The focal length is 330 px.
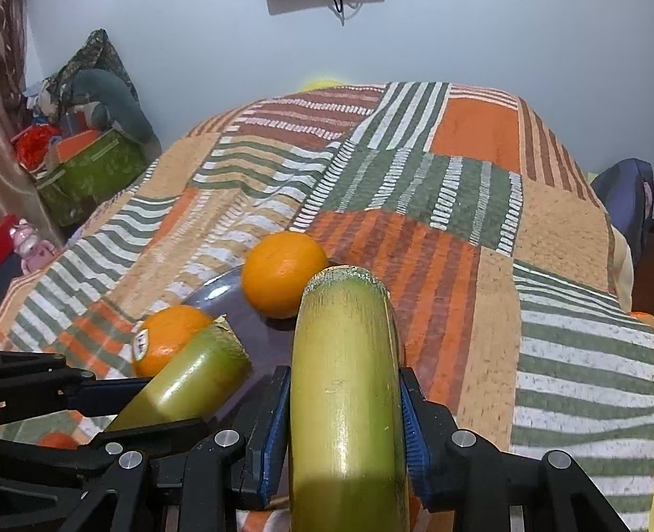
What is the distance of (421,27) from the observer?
0.862 meters

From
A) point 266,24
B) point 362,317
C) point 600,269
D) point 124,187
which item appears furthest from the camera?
point 124,187

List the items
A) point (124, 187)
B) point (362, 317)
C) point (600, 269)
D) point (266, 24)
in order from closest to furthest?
1. point (362, 317)
2. point (600, 269)
3. point (266, 24)
4. point (124, 187)

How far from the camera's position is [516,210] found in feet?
0.928

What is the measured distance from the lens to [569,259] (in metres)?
0.262

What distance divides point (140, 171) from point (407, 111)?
1480 millimetres

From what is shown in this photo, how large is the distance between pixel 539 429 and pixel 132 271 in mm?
374

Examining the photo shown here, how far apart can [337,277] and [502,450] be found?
0.131 metres

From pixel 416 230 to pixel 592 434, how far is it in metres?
0.222

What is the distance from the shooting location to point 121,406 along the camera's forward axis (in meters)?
0.126

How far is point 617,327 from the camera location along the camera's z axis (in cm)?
16.3

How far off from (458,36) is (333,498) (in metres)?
1.232

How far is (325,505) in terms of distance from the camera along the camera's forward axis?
0.067 metres

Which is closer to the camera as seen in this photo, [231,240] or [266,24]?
[231,240]

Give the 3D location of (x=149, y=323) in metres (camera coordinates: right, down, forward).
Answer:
(-0.114, 0.034, 0.185)

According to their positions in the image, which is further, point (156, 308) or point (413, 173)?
point (413, 173)

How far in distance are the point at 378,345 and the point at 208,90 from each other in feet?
4.710

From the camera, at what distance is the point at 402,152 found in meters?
0.363

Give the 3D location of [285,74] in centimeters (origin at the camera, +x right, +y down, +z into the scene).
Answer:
(-16.6, -73.8, 109.5)

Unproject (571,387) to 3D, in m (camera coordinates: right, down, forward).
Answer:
(0.153, 0.072, 0.151)

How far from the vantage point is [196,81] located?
1155mm

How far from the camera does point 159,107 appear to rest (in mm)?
1259

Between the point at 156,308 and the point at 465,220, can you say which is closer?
the point at 156,308
